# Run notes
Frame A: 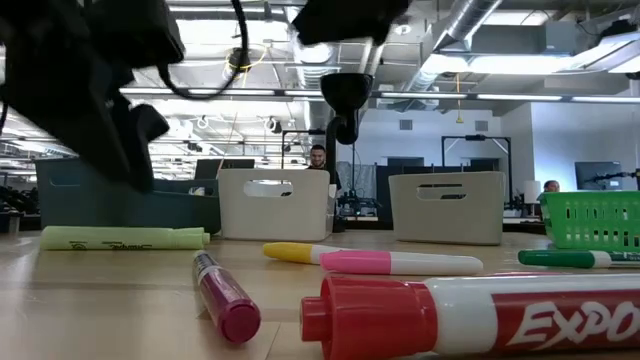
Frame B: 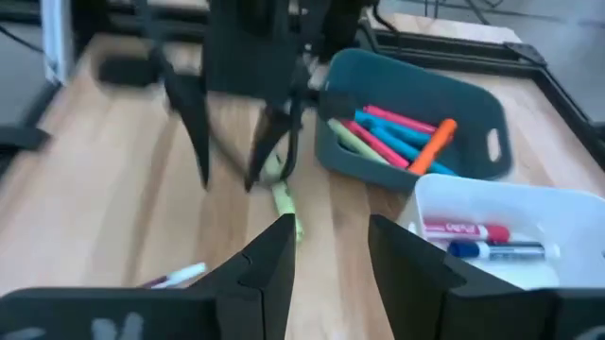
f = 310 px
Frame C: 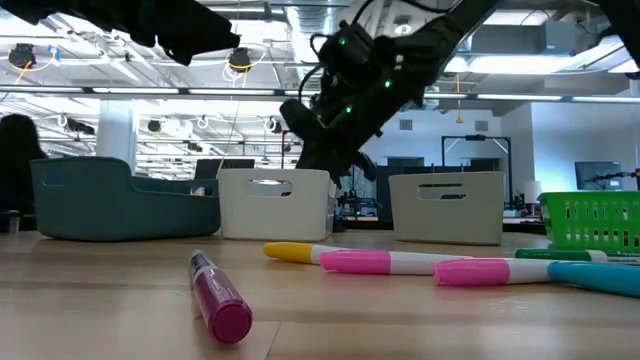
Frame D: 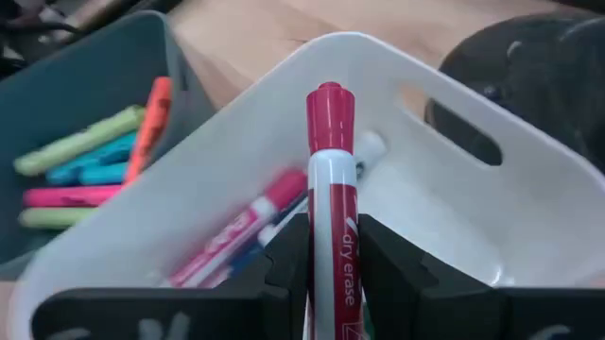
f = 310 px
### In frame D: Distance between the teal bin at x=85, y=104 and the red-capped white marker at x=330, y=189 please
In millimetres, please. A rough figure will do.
250

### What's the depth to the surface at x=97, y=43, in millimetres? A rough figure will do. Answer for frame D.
222

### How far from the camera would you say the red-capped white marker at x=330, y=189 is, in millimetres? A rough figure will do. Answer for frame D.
93

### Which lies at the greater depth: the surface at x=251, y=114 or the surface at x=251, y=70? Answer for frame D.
surface at x=251, y=70

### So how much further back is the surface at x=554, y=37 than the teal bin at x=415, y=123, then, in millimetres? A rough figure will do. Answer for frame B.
2346

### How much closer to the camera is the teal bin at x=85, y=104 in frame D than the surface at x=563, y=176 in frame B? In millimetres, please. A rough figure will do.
163

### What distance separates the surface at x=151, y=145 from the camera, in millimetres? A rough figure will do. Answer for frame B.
341

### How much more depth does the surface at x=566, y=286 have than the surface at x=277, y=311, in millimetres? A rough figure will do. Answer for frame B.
232

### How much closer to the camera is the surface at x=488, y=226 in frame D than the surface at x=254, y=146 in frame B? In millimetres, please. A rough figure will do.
114

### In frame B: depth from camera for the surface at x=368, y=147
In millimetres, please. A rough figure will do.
361

